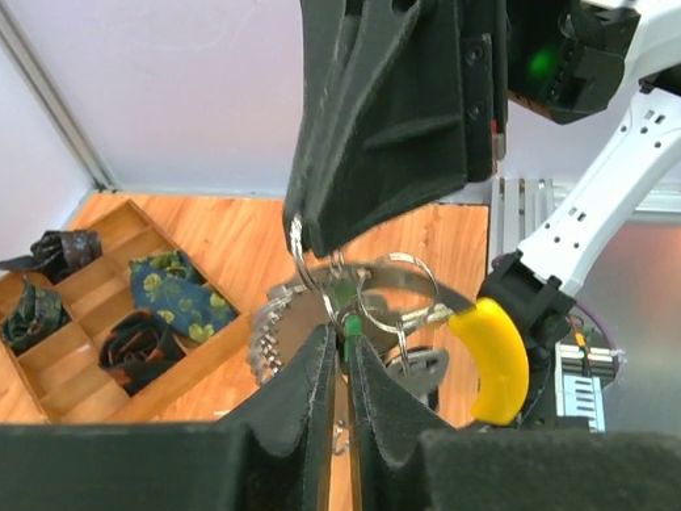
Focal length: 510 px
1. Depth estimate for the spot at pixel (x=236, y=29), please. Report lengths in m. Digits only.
0.721
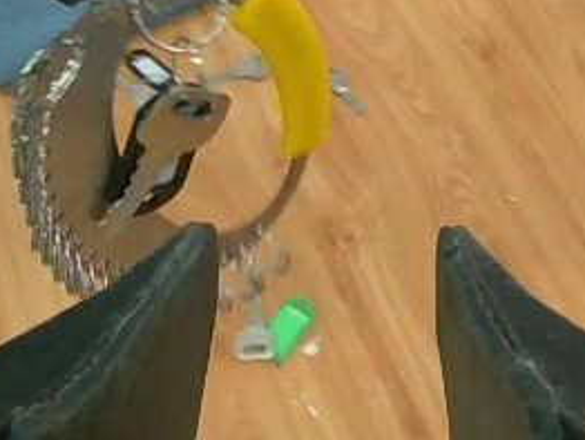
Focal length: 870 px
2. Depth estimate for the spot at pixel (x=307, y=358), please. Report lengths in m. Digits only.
0.567
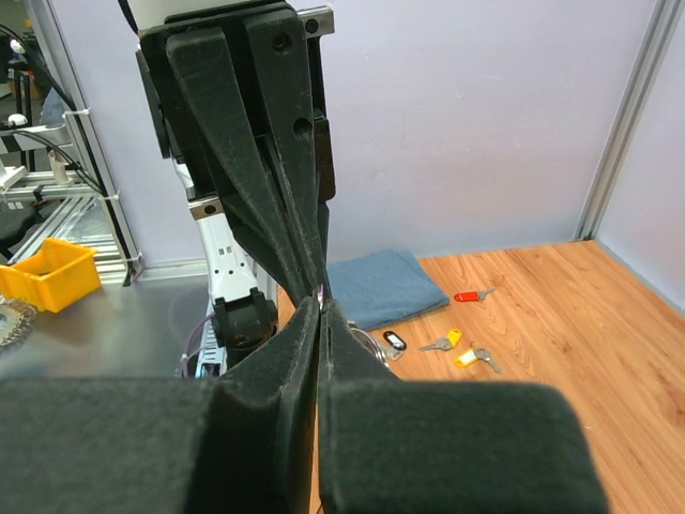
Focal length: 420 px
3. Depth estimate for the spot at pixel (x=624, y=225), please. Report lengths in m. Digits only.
0.878
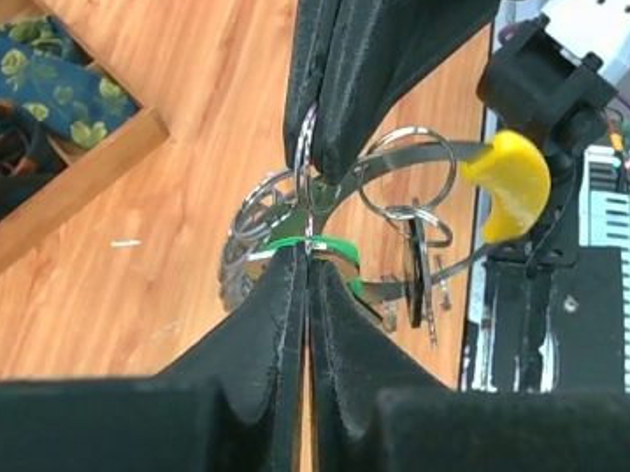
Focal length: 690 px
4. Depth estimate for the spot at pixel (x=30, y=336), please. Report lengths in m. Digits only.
0.579
